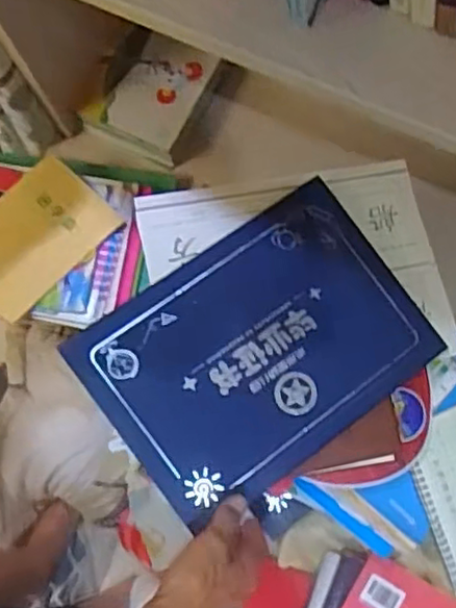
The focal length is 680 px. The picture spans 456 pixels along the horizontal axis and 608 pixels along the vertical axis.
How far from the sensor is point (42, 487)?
123.6 cm

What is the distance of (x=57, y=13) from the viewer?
0.881 m

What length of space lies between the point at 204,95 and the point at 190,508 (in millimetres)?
556

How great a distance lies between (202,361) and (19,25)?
0.517m

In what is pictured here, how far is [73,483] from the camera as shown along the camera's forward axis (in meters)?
1.232

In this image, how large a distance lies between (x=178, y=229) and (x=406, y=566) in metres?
0.460

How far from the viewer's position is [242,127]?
0.928 metres

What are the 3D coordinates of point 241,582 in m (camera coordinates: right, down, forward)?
(0.012, 0.227, 0.544)

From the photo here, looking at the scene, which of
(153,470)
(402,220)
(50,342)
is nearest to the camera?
(153,470)

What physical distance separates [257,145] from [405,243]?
28.4 cm

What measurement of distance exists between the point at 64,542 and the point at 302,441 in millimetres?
783

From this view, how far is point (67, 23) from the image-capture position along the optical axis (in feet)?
2.941

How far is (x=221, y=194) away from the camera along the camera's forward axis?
2.440 ft

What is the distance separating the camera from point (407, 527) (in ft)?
2.261

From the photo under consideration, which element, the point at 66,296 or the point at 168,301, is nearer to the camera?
the point at 168,301

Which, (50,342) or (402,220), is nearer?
(402,220)

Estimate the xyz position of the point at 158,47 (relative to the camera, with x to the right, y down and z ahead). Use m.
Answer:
(-0.088, -0.339, 0.932)

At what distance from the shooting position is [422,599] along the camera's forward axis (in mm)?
736

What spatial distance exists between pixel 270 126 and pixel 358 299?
0.341m

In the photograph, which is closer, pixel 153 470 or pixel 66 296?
pixel 153 470

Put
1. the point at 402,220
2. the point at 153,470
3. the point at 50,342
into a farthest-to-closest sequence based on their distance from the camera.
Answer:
the point at 50,342
the point at 402,220
the point at 153,470

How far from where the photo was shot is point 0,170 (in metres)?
0.891

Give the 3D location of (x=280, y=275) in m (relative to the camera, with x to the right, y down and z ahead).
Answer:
(0.057, -0.028, 0.702)
